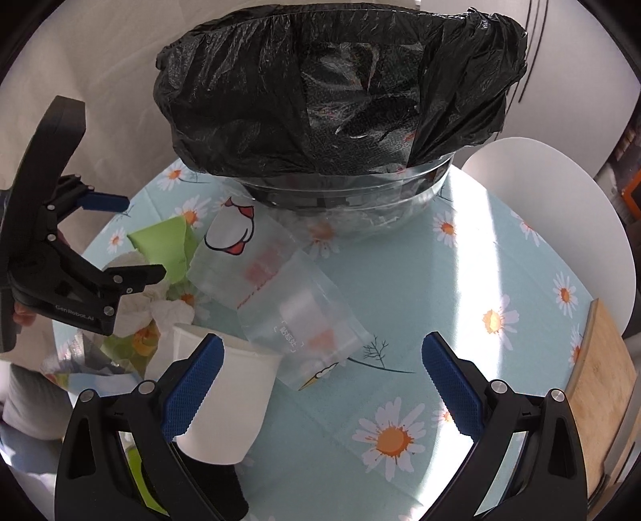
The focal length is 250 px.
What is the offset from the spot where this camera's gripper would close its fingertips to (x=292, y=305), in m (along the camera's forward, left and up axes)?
(0.013, 0.017, 0.013)

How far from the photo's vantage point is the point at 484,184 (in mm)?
276

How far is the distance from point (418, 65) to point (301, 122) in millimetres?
53

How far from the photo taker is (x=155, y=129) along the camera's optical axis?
0.394 m

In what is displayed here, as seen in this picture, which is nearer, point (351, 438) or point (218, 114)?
point (218, 114)

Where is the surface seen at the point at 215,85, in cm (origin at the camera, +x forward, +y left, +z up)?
(7.1, 4.1, 7.1)

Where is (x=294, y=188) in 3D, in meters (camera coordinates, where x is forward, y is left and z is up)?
(0.135, 0.014, 0.044)

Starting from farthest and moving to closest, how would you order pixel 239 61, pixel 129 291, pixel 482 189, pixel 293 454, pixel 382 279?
1. pixel 482 189
2. pixel 382 279
3. pixel 293 454
4. pixel 129 291
5. pixel 239 61

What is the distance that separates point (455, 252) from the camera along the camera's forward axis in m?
0.213

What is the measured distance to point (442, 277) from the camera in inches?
8.02

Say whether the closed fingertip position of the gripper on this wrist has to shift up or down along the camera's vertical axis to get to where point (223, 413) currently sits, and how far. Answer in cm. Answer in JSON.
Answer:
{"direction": "down", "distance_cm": 5.5}

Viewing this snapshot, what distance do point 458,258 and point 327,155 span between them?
17.2cm

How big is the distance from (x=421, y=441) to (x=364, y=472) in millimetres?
51

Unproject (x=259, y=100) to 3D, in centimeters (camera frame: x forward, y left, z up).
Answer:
(7.8, 2.3, 6.4)

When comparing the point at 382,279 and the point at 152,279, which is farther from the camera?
the point at 382,279

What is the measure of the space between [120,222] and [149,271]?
0.221 m

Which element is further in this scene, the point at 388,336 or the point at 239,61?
the point at 388,336

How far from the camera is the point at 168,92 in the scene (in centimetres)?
7.7

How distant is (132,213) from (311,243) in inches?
10.70

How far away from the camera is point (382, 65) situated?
66mm

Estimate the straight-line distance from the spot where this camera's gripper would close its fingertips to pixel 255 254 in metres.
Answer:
0.069

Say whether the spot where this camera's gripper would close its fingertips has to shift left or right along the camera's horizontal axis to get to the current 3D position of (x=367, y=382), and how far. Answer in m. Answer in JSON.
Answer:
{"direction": "right", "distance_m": 0.036}

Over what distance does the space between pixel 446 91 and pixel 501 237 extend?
8.26 inches

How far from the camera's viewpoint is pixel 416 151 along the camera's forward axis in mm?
107

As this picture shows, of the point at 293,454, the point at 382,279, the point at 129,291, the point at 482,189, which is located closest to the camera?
the point at 129,291

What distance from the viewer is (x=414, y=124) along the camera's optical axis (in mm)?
89

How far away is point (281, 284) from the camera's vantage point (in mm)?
149
